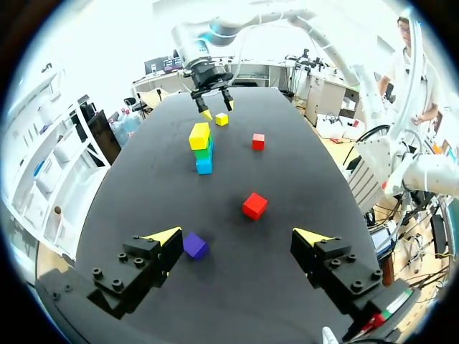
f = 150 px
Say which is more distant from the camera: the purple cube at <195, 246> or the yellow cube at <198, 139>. Probably the yellow cube.
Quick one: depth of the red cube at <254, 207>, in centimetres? Roughly 24.6 centimetres.
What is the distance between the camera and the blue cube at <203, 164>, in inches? The camera is 12.5 inches from the blue cube at <203, 164>.
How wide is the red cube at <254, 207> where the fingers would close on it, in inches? I'd estimate 1.3 inches.
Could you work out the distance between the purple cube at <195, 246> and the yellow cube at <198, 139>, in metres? It's about 0.196 metres.
